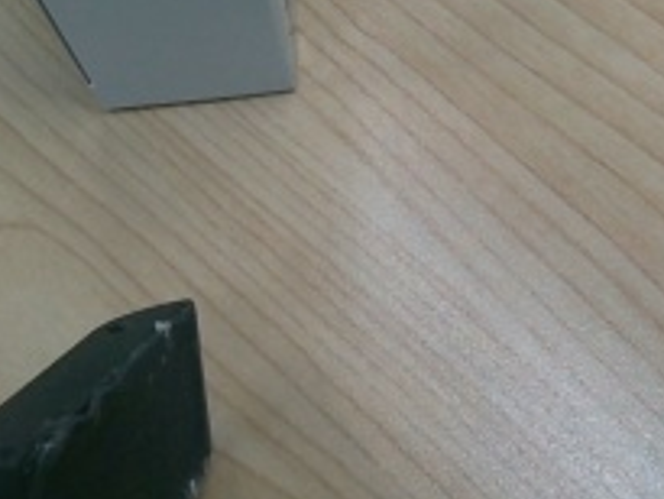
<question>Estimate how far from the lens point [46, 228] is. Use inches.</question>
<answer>5.1 in</answer>
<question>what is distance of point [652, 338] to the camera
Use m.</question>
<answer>0.102 m</answer>
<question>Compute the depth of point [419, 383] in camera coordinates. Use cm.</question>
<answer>10.4 cm</answer>
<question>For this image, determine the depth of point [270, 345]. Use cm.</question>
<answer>11.1 cm</answer>
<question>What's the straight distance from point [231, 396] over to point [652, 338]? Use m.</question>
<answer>0.065 m</answer>
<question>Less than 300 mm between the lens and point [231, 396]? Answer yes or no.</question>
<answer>yes</answer>
